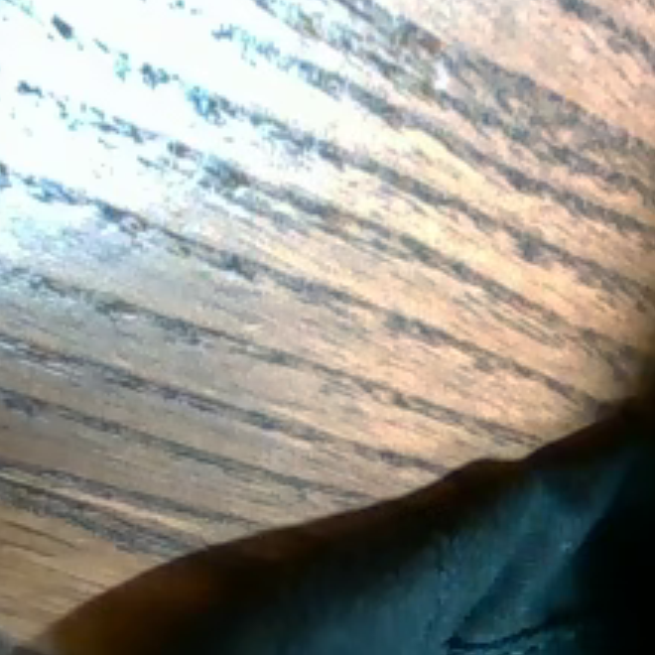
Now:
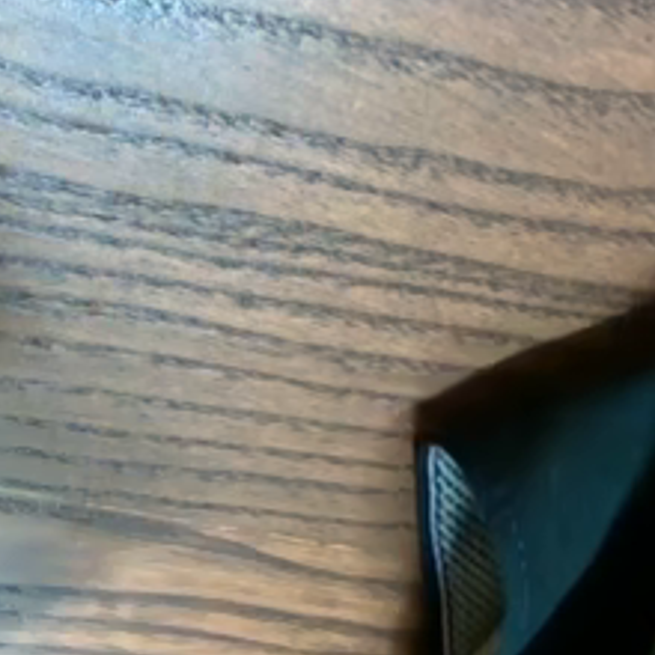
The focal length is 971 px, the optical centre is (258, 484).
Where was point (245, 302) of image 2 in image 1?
[524, 251]
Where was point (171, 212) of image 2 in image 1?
[467, 82]
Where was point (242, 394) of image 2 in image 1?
[484, 395]
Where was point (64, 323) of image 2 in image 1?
[276, 242]
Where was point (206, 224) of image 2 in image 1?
[509, 113]
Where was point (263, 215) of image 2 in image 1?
[581, 116]
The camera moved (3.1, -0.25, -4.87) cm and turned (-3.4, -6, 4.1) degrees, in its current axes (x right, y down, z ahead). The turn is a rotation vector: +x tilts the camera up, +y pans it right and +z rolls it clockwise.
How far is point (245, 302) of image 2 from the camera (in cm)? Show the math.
In image 1: (524, 251)
Lens distortion: small
Corrected for the turn = (524, 251) rotated by (3.4, 6, -4.1) degrees = (622, 157)
Parallax in x = 622 - 245 = 377 px
Pixels from centre = 622 - 258 = 364 px
Depth = (focal length · move right - pixels from centre · move ahead) / parallax = (971 · 3.1 - 364 · (-4.87)) / 377 = (3010.1 - (-1772.68)) / 377 = 4782.78 / 377 = 12.7 cm
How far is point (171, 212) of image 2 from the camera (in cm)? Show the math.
In image 1: (467, 82)
Lens distortion: small
Corrected for the turn = (467, 82) rotated by (3.4, 6, -4.1) degrees = (550, -18)
Parallax in x = 550 - 171 = 379 px
Pixels from centre = 550 - 258 = 292 px
Depth = (focal length · move right - pixels from centre · move ahead) / parallax = (971 · 3.1 - 292 · (-4.87)) / 379 = (3010.1 - (-1422.04)) / 379 = 4432.14 / 379 = 11.7 cm
